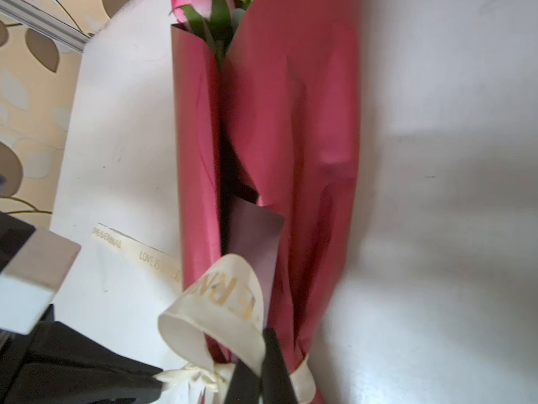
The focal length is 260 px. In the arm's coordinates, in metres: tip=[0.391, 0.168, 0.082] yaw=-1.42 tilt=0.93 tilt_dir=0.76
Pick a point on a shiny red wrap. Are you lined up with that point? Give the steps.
Shiny red wrap: pixel (279, 100)
Going straight down, the gripper lands at: (320, 319)
Offset right in the image: about 0.007 m (measured in the arm's xy plane; from this camera angle, the point appears left of the landing spot)
Offset up in the image: about 0.098 m
Image right, in the arm's axes = (cos(yaw), sin(yaw)) = (cos(-1.42), sin(-1.42)) = (0.150, -0.989)
Image up, in the arm's axes = (-sin(yaw), cos(yaw)) = (0.989, 0.150)
Move = offset right * image right + offset up * image up = 0.007 * (0.150, -0.989) + 0.098 * (0.989, 0.150) = (0.098, 0.008) m
Goal = tip + move = (0.391, 0.168) + (0.098, 0.008) = (0.489, 0.176) m
Distance to move = sqrt(0.098^2 + 0.008^2) = 0.098 m
Lined up (within 0.02 m)? 0.098 >= 0.02, so no
